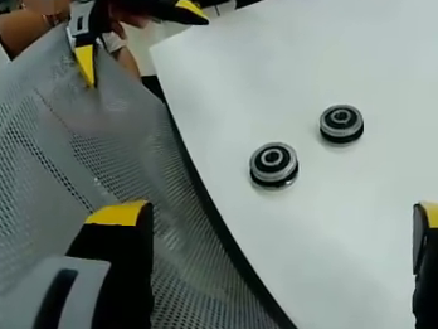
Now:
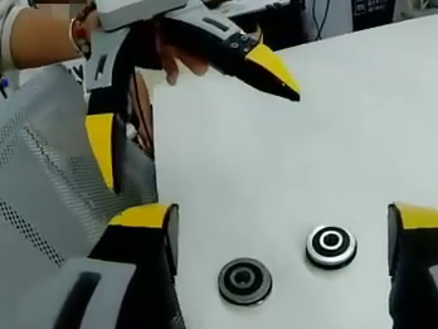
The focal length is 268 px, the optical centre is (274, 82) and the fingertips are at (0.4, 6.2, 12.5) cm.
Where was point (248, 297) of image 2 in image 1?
[280, 173]
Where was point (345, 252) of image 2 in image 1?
[355, 125]
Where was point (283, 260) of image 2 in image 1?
[302, 143]
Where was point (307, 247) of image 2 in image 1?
[321, 126]
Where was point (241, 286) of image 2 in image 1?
[272, 165]
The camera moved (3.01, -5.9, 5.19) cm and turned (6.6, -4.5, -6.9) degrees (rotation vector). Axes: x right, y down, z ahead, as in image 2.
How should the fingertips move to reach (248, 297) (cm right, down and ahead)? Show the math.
Same point in image 1: (280, 173)
Lens distortion: too large to triangulate
Depth ≈ 15.1 cm
Right of the camera ≈ -1.9 cm
Down from the camera ≈ 15.9 cm
Offset = (right, down, depth) - fingertips = (-1.9, 15.9, 15.1) - (0.4, 6.2, 12.5) = (-2.3, 9.7, 2.6) cm
Would the fingertips close on that exact spot? no
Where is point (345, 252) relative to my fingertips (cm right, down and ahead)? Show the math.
Same point in image 1: (355, 125)
Lens distortion: too large to triangulate
Depth ≈ 17.6 cm
Right of the camera ≈ 5.6 cm
Down from the camera ≈ 13.4 cm
Offset = (right, down, depth) - fingertips = (5.6, 13.4, 17.6) - (0.4, 6.2, 12.5) = (5.2, 7.2, 5.1) cm
Would the fingertips close on that exact spot? no
